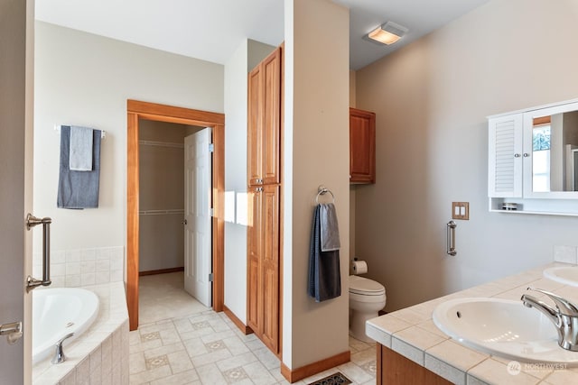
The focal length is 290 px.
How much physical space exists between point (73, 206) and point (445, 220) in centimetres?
315

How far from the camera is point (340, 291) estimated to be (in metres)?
2.06

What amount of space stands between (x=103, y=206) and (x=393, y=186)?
2.73 meters

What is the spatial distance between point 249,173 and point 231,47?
4.22 ft

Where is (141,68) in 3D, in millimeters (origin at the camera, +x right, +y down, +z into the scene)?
(-1428, -1197, 2797)

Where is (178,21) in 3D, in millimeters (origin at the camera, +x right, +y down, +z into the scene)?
(-924, -1433, 2414)

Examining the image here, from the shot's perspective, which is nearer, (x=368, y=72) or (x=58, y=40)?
(x=58, y=40)

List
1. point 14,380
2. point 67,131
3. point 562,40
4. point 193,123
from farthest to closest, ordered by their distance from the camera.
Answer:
point 193,123, point 67,131, point 562,40, point 14,380

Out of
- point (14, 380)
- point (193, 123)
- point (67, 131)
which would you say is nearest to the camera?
point (14, 380)

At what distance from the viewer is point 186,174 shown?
3850 millimetres

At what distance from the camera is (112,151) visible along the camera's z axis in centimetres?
267

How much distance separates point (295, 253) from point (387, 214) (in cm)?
132

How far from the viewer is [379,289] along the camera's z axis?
2471 mm

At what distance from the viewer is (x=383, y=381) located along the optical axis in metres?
1.01

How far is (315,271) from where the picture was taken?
6.42 feet

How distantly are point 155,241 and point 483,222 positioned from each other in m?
4.39

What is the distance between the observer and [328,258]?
201cm

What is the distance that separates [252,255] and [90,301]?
4.03ft

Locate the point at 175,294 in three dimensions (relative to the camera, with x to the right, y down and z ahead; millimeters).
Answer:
(-1438, 1295, 3668)

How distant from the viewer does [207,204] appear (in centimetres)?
327

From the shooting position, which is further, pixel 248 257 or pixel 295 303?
pixel 248 257

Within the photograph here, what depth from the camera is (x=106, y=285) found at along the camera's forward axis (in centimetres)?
257

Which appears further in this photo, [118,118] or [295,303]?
[118,118]
